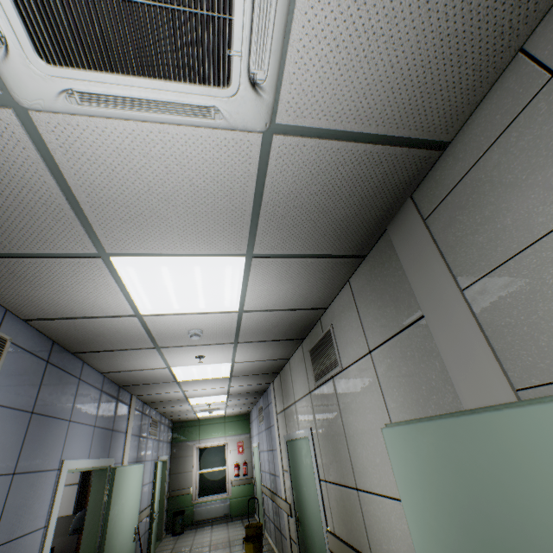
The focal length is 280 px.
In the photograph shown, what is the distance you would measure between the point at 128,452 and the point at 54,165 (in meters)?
5.96

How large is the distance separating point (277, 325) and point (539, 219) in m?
2.67

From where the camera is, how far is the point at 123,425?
5.26 meters

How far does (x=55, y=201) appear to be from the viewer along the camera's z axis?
1484 millimetres

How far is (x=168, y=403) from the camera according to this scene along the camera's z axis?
23.2 feet

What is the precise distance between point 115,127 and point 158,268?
3.60ft

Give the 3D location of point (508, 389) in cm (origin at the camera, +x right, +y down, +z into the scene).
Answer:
(99, 48, 118)

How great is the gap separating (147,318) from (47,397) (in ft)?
4.60

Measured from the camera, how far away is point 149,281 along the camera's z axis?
2240mm

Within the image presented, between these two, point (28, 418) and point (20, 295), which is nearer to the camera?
point (20, 295)

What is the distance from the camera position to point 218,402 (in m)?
7.94

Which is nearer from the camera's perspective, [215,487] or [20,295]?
[20,295]

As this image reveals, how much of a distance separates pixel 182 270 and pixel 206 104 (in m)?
1.31

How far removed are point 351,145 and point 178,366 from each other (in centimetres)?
419

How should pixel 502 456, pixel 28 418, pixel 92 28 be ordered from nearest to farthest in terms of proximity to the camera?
pixel 92 28, pixel 502 456, pixel 28 418

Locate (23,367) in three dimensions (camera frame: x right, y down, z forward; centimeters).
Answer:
(-234, 85, 256)

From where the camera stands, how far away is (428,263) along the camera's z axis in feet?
5.34

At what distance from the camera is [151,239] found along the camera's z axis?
1.83 m

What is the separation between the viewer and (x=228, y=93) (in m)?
1.09

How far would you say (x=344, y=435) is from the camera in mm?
2809

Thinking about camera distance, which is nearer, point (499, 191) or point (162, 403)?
point (499, 191)

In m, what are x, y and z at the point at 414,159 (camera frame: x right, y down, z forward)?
(0.77, -0.65, 1.54)

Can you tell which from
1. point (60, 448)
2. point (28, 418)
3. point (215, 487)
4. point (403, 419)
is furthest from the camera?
point (215, 487)
